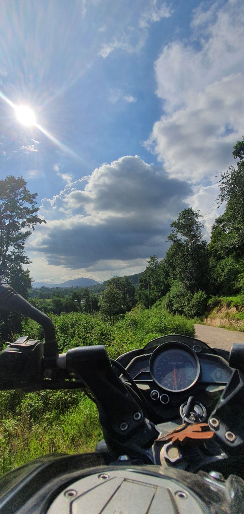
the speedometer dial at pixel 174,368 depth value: 52.9 cm.
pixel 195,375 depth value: 52.1 cm.
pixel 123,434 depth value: 48.6 cm.
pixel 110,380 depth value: 49.6 cm.
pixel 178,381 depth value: 52.3 cm.
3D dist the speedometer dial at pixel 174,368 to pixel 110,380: 12.4 cm.
